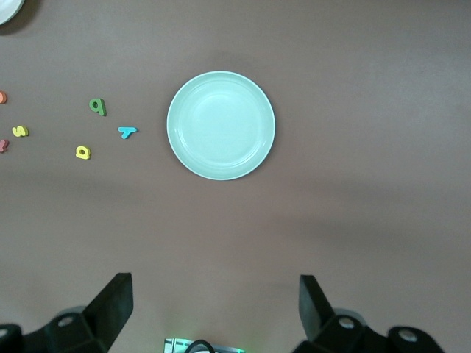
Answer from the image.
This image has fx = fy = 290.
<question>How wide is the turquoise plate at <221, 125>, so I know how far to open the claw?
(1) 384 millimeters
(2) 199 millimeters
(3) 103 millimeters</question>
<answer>(2)</answer>
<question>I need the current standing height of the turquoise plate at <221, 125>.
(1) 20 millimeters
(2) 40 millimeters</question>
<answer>(1)</answer>
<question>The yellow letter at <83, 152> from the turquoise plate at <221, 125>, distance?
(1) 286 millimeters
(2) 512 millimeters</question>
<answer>(1)</answer>
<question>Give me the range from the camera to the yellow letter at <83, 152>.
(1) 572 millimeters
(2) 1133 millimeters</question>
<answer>(1)</answer>
